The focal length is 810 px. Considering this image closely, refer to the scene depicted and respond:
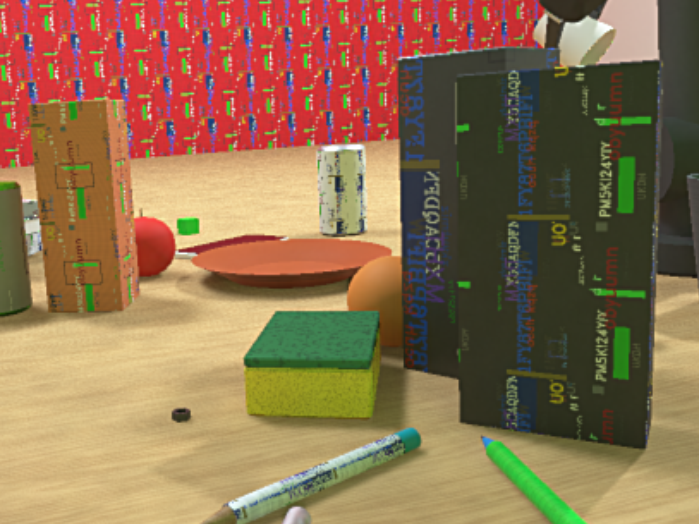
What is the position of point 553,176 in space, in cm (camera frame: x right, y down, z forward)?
(9.7, -4.2, 41.1)

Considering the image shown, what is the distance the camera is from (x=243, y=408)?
1.562 ft

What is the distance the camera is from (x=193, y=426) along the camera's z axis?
44.7cm

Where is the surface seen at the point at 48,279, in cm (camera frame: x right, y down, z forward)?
(-27.7, 1.6, 71.2)

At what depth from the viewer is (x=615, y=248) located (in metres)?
0.407

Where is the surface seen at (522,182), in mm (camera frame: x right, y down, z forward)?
(84, -39, 417)

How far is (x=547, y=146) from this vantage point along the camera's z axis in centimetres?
40.9

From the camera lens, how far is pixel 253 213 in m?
1.406

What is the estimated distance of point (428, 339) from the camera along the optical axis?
53.1 centimetres

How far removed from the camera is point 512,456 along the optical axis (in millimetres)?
388

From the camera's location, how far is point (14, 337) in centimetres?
63.7

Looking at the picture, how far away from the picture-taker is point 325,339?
1.606 ft
